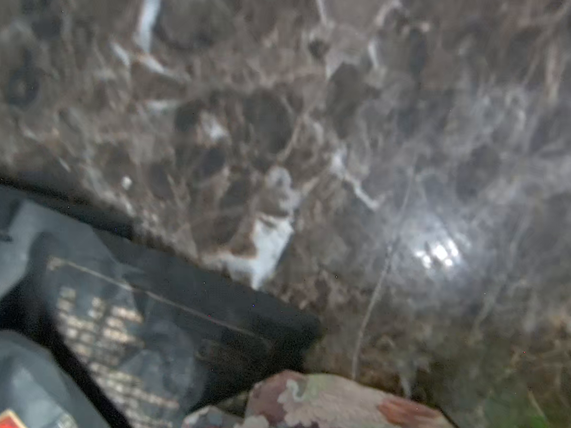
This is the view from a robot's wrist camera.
From where the picture was taken, the spot at (x=169, y=307) is about nine centimetres away.
From where the picture was taken, the spot at (x=355, y=161) is about eight centimetres away.
Judging by eye, the spot at (x=458, y=75) is eight centimetres from the camera.
